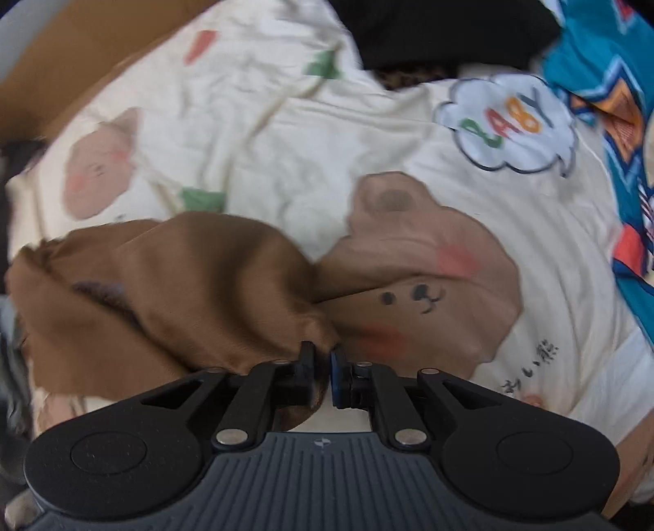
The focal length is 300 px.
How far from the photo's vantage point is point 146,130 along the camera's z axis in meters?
0.324

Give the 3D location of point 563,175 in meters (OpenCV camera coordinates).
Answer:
(0.236, -0.103, 0.220)

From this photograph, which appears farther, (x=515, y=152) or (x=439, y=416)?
(x=515, y=152)

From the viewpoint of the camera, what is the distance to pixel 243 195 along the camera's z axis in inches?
10.96

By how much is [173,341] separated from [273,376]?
8.9 centimetres

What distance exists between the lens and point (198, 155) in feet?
0.977

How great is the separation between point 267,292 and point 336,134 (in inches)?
7.43

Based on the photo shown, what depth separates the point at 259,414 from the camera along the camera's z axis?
0.210 ft

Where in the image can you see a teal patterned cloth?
(613, 102)

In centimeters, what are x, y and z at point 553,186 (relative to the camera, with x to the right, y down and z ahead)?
(21.9, -9.0, 22.3)

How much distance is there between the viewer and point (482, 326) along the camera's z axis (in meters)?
0.228

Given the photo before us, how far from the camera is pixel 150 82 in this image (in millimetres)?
343

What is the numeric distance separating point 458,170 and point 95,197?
0.463 metres

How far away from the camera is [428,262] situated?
23.8cm

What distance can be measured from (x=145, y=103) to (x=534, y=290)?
547 millimetres

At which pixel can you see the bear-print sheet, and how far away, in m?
[285, 135], 0.275 m

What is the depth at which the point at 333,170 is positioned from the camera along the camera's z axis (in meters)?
0.264

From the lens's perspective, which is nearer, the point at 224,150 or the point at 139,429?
the point at 139,429

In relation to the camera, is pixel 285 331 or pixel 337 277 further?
pixel 337 277
